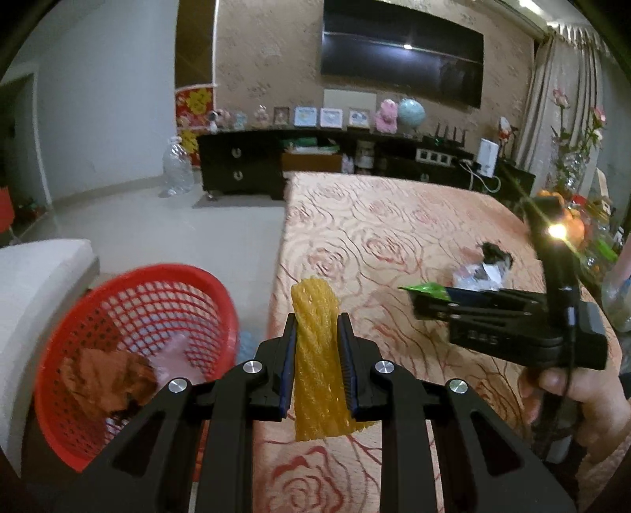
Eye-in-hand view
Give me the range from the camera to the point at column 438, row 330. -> Around 9.4 in
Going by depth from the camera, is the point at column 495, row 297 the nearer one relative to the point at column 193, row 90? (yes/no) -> Yes
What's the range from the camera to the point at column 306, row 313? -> Around 4.4 in
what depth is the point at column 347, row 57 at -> Around 45.1 in
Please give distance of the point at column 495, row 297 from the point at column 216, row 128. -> Around 62.1 in
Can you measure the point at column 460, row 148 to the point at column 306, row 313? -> Around 64.3 in
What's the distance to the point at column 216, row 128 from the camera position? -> Around 49.2 in
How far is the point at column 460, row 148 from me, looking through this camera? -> Around 48.6 in
